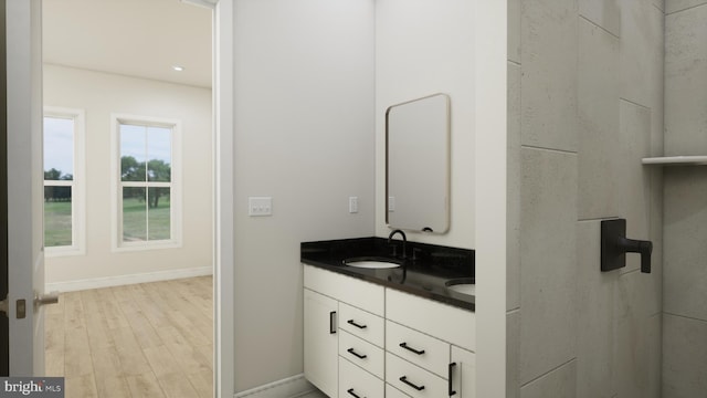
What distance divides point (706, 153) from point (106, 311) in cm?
498

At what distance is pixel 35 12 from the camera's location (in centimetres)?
123

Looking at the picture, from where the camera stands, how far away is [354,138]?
9.04ft

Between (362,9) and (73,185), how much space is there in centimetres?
449

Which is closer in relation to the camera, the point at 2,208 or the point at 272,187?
the point at 2,208

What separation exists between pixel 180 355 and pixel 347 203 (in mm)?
1800

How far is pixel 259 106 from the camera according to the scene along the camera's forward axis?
2340 millimetres

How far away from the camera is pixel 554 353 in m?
1.01

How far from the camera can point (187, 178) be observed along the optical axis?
5.79 metres

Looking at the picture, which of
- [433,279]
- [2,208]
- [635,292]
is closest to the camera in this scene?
[2,208]

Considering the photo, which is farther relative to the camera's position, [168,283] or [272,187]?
[168,283]

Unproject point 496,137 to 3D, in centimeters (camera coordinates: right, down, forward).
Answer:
(33, -14, 92)

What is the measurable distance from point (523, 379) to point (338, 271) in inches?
52.4

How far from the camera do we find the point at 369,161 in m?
2.84

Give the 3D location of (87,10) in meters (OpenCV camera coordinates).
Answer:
(-2.35, -1.67, 3.48)

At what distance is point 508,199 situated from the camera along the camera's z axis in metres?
0.90

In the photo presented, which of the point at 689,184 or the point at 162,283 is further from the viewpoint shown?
the point at 162,283

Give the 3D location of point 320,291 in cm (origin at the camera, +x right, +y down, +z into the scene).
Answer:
(-19, 55, 235)

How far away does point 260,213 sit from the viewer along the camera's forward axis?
7.68ft

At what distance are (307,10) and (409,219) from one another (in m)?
1.50

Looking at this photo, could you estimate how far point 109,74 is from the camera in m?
5.21

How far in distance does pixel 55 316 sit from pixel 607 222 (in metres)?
4.85

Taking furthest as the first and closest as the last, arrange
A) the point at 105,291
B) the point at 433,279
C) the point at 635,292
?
the point at 105,291 → the point at 433,279 → the point at 635,292
